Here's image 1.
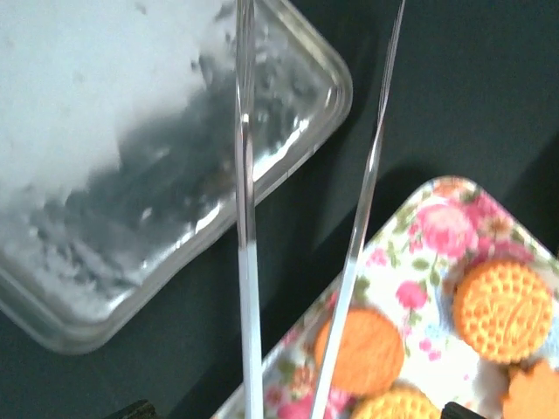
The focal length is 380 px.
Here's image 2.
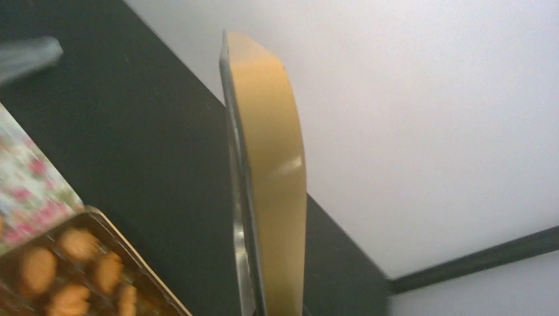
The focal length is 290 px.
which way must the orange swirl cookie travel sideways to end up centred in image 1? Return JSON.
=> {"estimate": "left"}
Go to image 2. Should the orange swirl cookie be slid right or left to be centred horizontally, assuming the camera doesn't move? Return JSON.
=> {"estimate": "right"}
